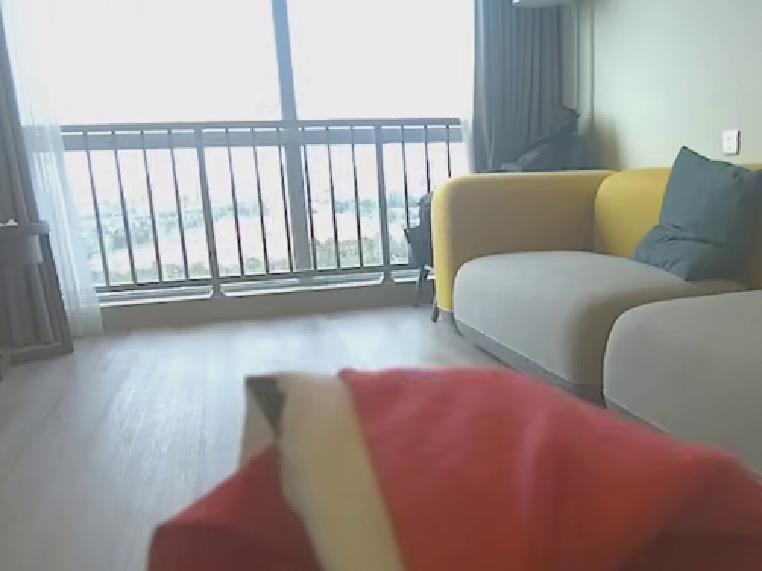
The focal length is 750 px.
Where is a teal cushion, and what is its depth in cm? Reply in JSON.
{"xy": [697, 246], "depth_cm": 203.5}
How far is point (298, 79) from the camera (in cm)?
341.2
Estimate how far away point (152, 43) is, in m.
3.197
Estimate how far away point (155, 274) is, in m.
3.372
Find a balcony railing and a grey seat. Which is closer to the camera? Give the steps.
Balcony railing: pixel (231, 208), depth ≈ 343.1 cm
Grey seat: pixel (541, 299), depth ≈ 212.7 cm
Compare the depths: 212.7 < 343.1
Answer: grey seat
